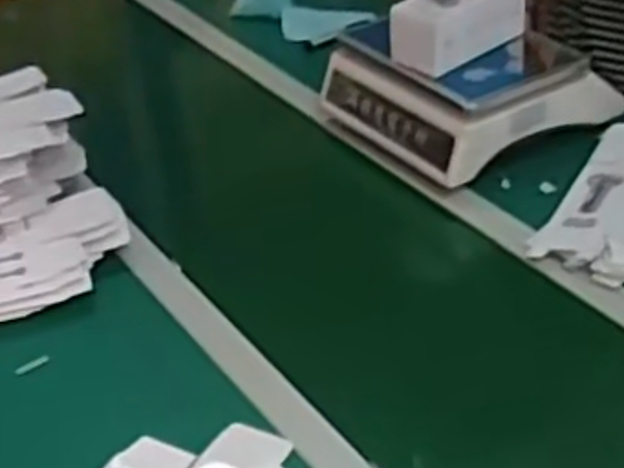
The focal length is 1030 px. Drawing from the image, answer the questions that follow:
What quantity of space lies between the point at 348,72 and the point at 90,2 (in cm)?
84.1

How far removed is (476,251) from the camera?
4.064ft

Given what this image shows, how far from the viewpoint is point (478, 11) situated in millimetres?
1229

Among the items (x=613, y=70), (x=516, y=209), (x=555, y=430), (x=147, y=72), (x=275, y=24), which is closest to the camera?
(x=555, y=430)

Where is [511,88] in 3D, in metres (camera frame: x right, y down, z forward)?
(0.235, -0.170, 1.223)

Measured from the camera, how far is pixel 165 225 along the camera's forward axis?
2.139 meters

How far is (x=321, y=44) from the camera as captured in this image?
1550 millimetres

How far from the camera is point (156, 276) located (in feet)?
3.658

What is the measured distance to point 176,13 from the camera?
1.847 meters

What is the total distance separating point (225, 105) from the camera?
2.042m

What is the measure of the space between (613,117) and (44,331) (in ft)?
2.354

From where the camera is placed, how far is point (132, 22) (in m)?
2.004

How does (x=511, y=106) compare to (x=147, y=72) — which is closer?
(x=511, y=106)

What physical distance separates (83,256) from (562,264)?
1.677ft

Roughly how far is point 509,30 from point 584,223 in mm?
300

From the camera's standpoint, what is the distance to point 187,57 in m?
2.020

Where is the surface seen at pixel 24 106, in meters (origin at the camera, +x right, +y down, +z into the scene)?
(-0.346, -0.152, 1.275)

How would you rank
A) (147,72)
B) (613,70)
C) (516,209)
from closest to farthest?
1. (516,209)
2. (613,70)
3. (147,72)

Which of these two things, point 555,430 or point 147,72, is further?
point 147,72

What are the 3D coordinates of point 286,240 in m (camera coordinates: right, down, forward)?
(-0.049, 0.013, 2.015)

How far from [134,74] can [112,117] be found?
3.86 inches

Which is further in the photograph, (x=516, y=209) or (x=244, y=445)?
(x=516, y=209)

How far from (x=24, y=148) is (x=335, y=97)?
15.53 inches
